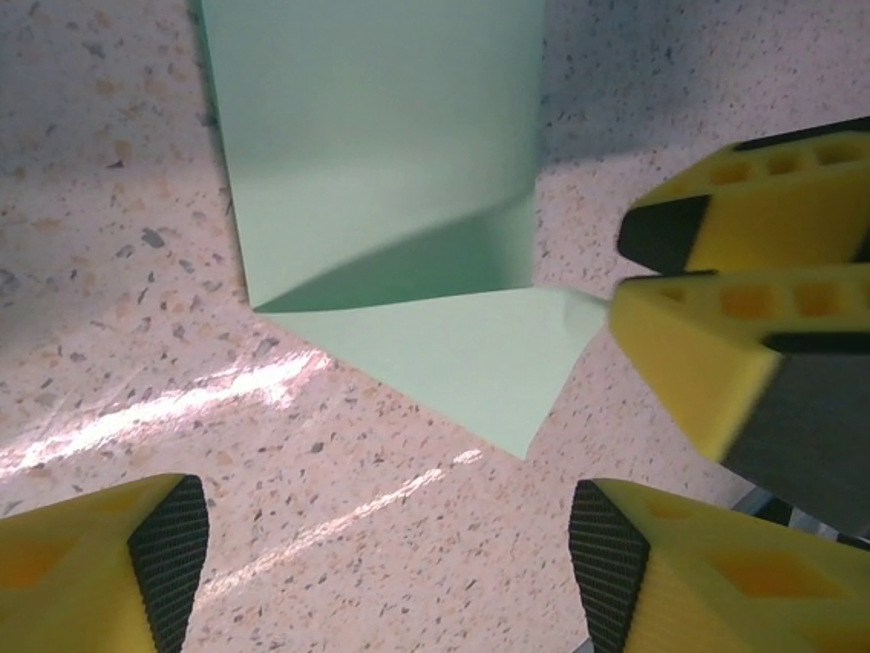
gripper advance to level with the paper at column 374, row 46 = 0.083m
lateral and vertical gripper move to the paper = Left by 0.004m, then up by 0.059m
